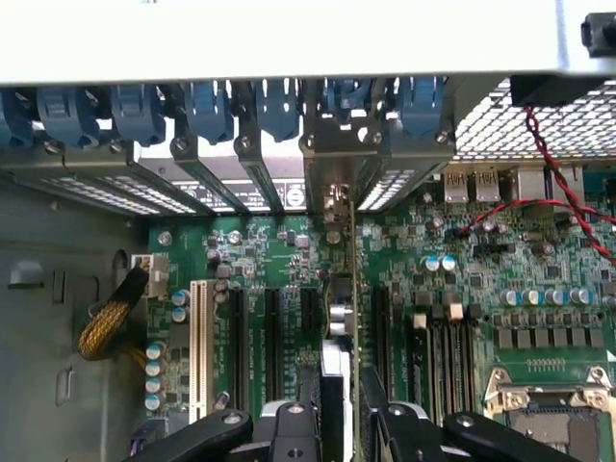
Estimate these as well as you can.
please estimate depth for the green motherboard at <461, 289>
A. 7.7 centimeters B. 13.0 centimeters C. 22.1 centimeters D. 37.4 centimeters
C
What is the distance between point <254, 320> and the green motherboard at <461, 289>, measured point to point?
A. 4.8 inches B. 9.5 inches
A
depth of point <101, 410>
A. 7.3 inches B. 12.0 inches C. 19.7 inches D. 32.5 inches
A
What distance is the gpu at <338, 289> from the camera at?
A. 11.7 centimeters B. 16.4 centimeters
B
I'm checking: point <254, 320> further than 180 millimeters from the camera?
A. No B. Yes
B
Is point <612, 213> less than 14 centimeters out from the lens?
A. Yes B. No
B
